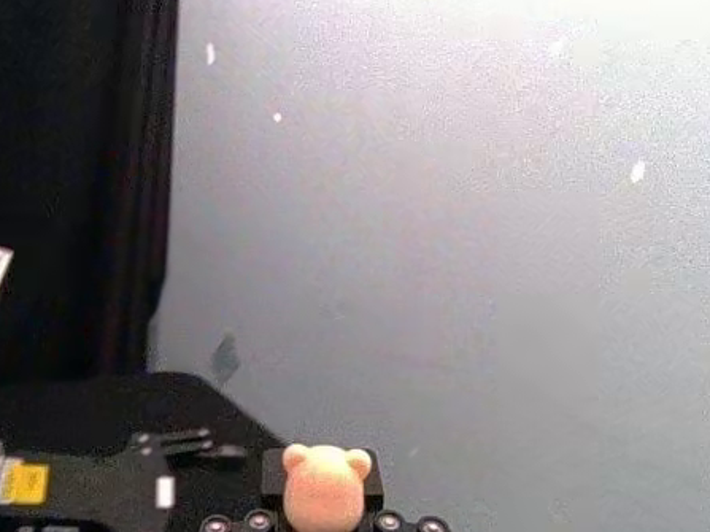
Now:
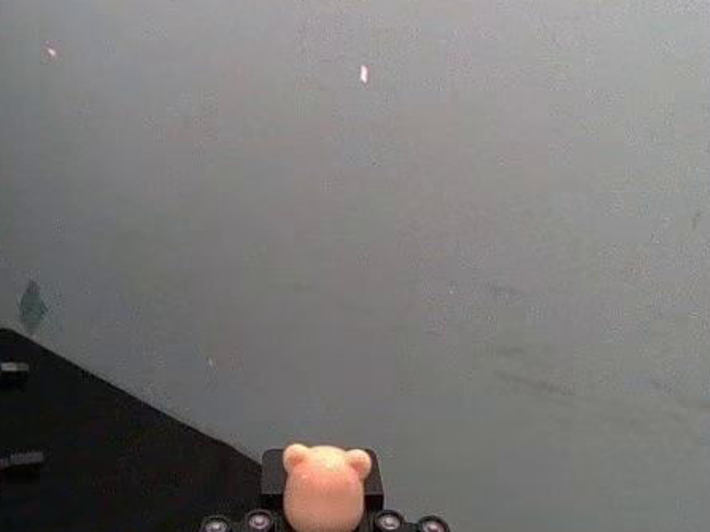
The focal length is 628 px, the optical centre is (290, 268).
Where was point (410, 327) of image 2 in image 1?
[671, 470]
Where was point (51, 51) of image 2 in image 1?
[275, 116]
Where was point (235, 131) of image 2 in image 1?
[468, 216]
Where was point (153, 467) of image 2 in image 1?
out of view
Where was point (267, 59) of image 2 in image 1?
[515, 145]
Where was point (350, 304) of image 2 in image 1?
[591, 426]
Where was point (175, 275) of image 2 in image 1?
[381, 356]
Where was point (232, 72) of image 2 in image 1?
[471, 155]
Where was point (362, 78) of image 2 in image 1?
[635, 177]
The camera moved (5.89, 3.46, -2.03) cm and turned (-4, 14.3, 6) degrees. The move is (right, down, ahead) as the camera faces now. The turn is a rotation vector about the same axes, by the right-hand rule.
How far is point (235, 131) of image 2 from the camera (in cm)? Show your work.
Same point in image 1: (468, 216)
Lens distortion: small
Corrected for the turn = (468, 216) rotated by (4, -14.3, -6) degrees = (299, 164)
Parallax in x = 299 - 235 = 64 px
Pixels from centre = 299 - 290 = 9 px
Depth = (focal length * move right - pixels from centre * move ahead) / parallax = (628 * 5.89 - 9 * (-2.03)) / 64 = (3698.92 - (-18.27)) / 64 = 3717.19 / 64 = 58.1 cm
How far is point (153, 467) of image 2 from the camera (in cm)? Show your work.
Same point in image 1: out of view, so can't triangulate
Depth by eye ~ 57.0 cm
